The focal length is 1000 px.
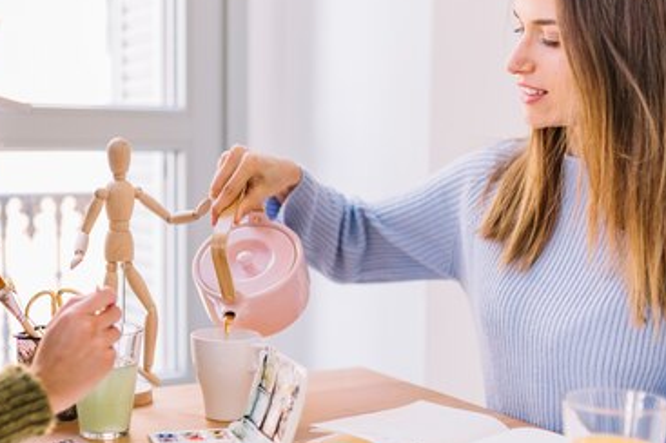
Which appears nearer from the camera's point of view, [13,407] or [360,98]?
[13,407]

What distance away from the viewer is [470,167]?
1.58m

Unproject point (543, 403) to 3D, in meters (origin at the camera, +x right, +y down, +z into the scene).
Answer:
(0.28, 0.24, 1.36)

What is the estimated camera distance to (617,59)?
129 centimetres

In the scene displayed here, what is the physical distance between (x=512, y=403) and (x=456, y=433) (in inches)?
11.9

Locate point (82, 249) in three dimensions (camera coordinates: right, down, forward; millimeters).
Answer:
(-325, 36, 1280)

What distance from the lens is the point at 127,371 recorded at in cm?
111

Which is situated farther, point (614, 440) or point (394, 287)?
point (394, 287)

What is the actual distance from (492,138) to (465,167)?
2.03 feet

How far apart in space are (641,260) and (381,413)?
1.21ft

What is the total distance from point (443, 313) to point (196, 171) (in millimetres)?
723

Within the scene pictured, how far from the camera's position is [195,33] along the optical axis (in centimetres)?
242

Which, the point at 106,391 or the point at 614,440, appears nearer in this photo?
the point at 614,440

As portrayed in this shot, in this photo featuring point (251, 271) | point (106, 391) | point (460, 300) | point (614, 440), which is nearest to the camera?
point (614, 440)

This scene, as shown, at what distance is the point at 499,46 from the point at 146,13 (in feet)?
2.92

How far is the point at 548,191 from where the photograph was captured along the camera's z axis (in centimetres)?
142

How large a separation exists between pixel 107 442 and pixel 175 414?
0.46 feet

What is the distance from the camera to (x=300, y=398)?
1020 millimetres

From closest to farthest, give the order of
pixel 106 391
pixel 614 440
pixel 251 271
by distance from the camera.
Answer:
pixel 614 440, pixel 106 391, pixel 251 271

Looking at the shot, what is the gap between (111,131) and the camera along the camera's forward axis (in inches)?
91.5

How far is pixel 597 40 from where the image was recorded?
1300 mm

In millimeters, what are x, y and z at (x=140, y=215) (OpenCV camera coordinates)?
(-488, -17, 2515)

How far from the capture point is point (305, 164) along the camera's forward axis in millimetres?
2466
